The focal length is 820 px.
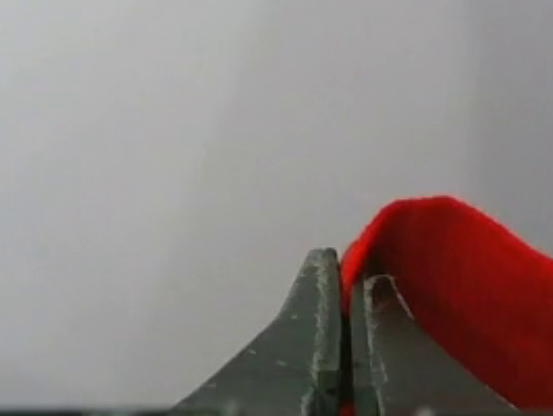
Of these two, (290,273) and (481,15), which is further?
(290,273)

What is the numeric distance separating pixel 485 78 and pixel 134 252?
446mm

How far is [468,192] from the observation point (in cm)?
90.3

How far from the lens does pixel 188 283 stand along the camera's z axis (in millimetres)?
976

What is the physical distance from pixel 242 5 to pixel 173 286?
339 mm

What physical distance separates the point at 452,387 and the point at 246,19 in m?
0.801

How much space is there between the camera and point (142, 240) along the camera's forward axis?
960mm

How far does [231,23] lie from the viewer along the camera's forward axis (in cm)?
86.0

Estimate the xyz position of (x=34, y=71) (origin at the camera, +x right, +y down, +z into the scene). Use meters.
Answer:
(-0.259, -0.148, 0.897)

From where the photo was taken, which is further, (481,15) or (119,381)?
(119,381)

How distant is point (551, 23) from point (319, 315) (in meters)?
0.794

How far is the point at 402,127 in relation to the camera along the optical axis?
88.2cm

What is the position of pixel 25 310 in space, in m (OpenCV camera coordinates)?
(-0.296, 0.121, 1.007)

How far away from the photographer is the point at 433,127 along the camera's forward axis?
87.9 cm

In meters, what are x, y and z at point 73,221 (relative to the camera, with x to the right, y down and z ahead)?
(-0.229, 0.014, 0.958)

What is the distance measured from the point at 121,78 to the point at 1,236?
0.242m

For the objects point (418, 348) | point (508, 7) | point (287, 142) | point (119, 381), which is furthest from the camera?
point (119, 381)

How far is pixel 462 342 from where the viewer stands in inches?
5.46

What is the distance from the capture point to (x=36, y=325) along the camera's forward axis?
3.325ft

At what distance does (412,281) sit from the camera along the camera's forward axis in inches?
5.49

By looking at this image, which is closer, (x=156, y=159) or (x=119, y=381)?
(x=156, y=159)

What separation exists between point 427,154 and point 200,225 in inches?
10.64

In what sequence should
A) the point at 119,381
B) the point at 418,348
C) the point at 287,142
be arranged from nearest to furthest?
1. the point at 418,348
2. the point at 287,142
3. the point at 119,381
